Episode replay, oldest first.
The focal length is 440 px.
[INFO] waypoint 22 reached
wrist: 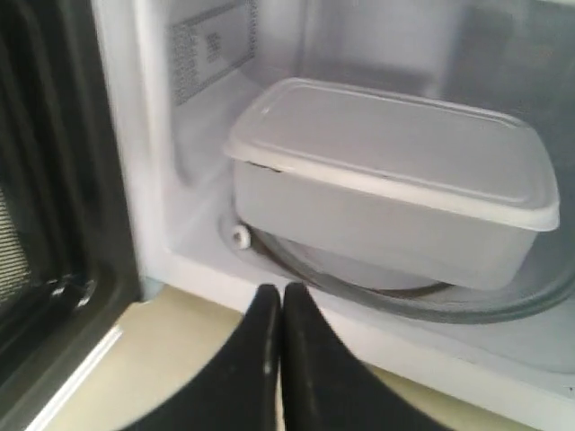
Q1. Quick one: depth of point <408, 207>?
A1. about 23.8 cm

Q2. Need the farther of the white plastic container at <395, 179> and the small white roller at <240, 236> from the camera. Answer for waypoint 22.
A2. the small white roller

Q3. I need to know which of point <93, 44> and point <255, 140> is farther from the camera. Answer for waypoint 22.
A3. point <255, 140>

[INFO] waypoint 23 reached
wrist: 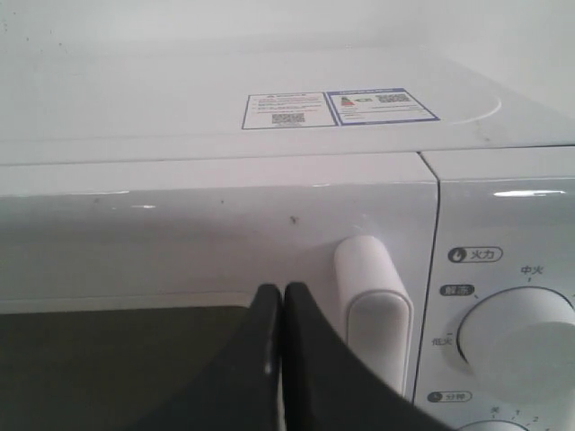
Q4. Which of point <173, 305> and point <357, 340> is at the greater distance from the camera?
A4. point <173, 305>

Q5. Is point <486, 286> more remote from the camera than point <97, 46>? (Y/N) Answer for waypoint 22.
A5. Y

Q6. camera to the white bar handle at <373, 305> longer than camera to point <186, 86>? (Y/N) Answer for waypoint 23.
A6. N

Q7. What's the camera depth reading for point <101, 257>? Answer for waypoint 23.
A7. about 15.6 cm

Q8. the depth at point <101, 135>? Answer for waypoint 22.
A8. about 21.1 cm

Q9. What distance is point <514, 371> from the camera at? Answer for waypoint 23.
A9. about 16.8 cm

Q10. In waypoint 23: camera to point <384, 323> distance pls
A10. about 13.2 cm

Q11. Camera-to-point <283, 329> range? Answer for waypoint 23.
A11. about 9.7 cm

